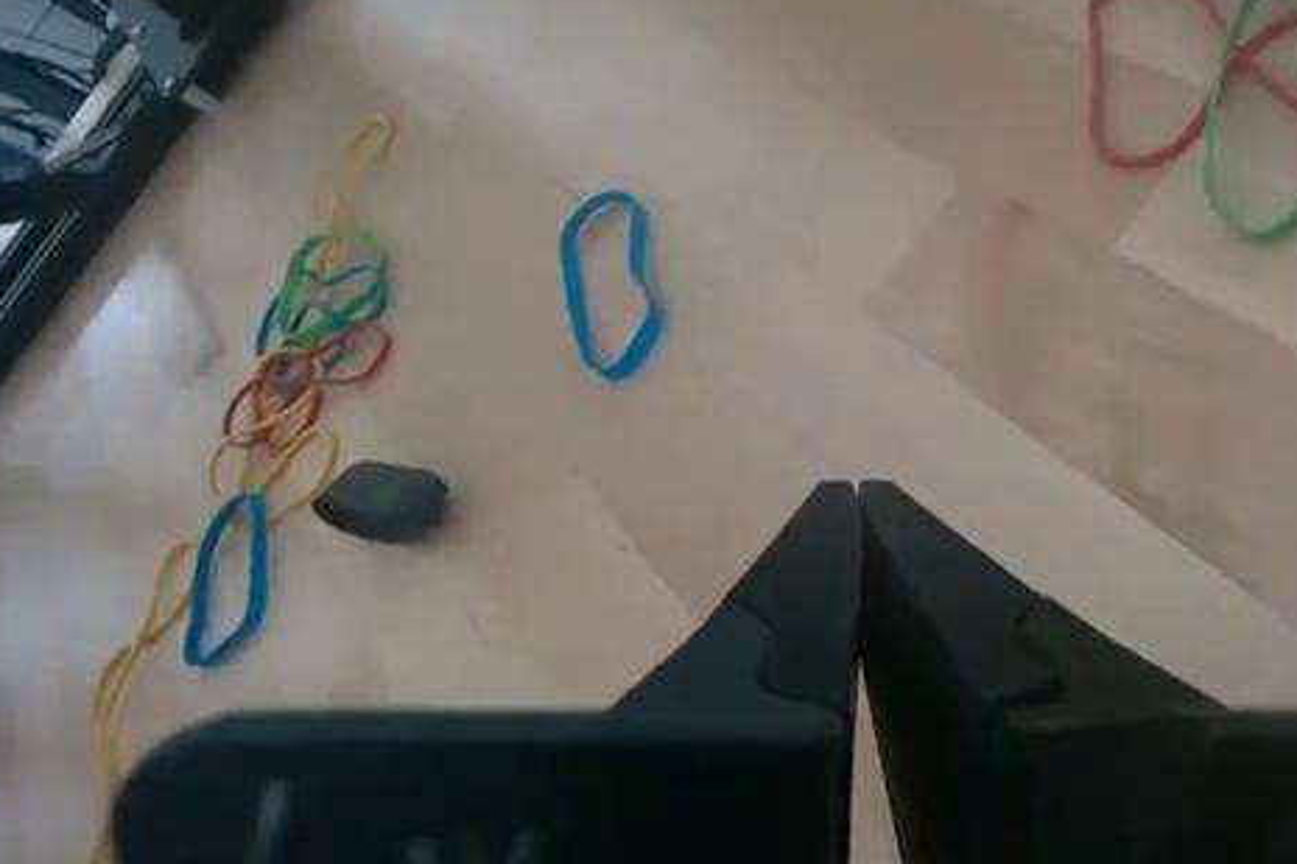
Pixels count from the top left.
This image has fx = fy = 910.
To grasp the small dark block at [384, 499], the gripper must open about 25 millimetres.
